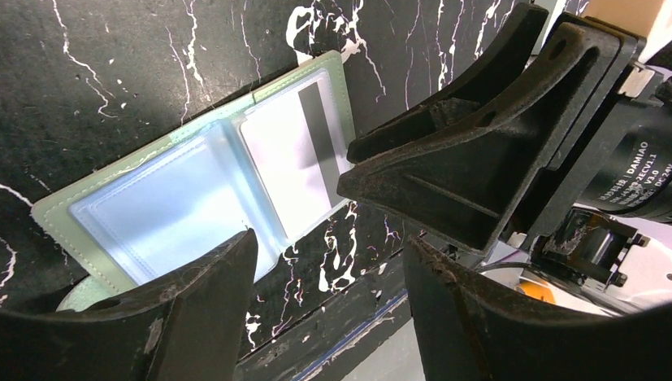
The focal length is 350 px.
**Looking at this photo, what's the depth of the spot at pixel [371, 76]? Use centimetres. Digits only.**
22.8

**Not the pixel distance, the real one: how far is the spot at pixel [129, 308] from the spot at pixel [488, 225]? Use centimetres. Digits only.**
15.2

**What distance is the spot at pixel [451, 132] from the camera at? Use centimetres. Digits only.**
15.4

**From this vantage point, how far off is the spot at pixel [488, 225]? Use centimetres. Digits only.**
16.8

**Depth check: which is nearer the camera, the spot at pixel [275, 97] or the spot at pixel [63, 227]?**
spot at pixel [63, 227]

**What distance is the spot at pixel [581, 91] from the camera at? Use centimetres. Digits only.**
12.3

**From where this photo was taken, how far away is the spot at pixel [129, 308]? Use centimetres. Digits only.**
6.5

